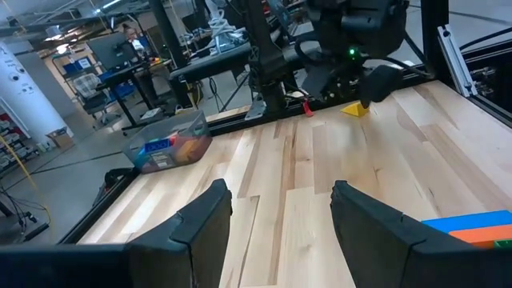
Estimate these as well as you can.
Along its own axes, the gripper should go toward the orange bar seen at x=481, y=236 by 0.184 meters right and 0.095 meters down.
To be level with the orange bar seen at x=481, y=236, the gripper must still advance 0.088 meters.
